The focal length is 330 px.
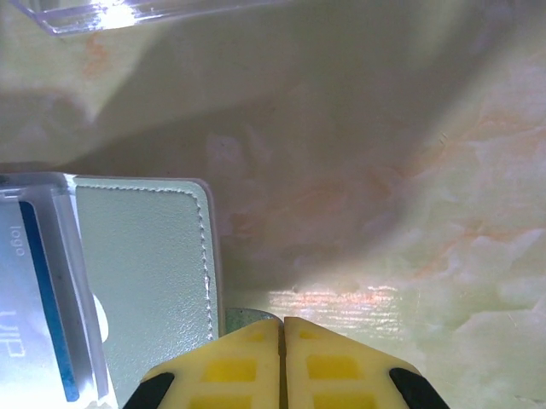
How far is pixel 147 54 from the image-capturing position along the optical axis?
112 mm

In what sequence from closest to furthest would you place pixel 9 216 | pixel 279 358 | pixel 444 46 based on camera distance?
pixel 279 358, pixel 444 46, pixel 9 216

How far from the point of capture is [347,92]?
4.18 inches

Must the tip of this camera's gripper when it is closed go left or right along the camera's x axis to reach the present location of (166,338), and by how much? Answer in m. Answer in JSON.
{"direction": "left", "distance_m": 0.037}

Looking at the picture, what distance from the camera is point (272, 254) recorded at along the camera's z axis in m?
0.123

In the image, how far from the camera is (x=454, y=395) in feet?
0.412

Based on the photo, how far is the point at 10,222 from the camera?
123 mm

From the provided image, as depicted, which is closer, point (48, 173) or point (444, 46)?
point (444, 46)

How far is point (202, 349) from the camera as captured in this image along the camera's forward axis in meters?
0.073

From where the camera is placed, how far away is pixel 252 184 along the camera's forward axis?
0.118m

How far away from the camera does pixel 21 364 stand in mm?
137

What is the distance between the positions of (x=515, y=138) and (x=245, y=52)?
0.294 feet

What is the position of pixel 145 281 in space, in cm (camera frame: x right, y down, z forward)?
(-4.1, 2.4, 10.3)

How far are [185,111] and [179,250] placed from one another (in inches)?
1.94

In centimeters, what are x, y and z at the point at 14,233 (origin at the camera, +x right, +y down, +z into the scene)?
(-9.9, 1.1, 12.4)

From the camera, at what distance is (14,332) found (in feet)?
0.441

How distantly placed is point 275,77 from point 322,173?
0.035 metres

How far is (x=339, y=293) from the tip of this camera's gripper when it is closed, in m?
0.037

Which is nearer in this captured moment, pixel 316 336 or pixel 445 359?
pixel 316 336

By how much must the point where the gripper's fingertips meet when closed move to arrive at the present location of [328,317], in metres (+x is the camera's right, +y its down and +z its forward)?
(0.018, 0.006, 0.032)

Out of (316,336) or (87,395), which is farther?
(87,395)

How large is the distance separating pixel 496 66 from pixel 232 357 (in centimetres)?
10.9

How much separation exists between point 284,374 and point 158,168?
0.283 ft

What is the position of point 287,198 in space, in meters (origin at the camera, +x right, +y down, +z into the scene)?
(0.004, -0.002, 0.117)

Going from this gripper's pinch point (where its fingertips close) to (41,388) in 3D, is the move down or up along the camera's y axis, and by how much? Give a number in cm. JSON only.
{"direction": "down", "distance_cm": 4.1}

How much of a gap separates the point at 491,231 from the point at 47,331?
170 millimetres

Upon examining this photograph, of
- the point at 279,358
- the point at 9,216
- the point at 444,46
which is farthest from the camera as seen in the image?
the point at 9,216
